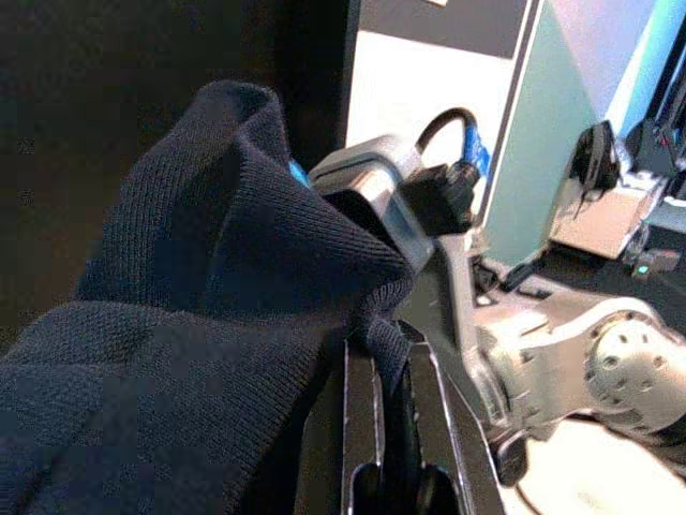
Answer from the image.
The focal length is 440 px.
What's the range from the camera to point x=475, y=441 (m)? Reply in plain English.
From the lens, point x=475, y=441 is about 0.068 metres away.
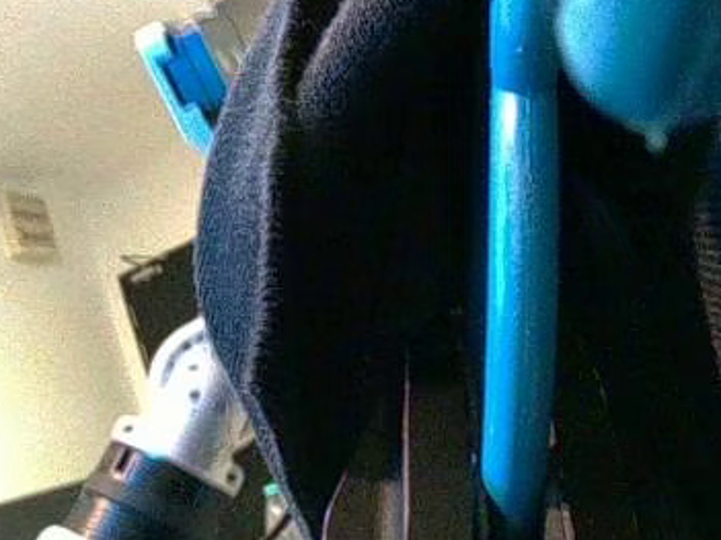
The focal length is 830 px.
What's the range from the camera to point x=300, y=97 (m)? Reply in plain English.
From the lens, point x=300, y=97 is about 0.088 metres away.
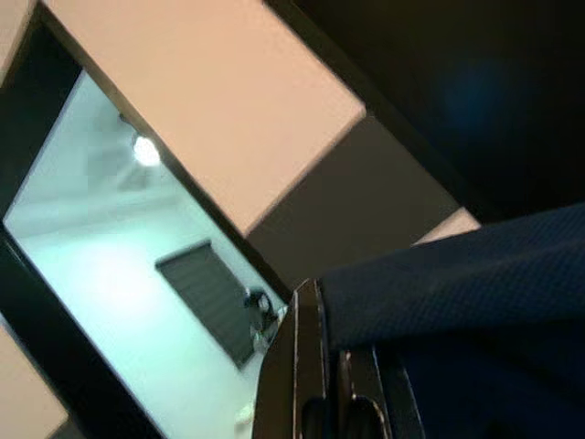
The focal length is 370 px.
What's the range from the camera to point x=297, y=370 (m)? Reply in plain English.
From the lens, point x=297, y=370 is about 0.068 metres away.
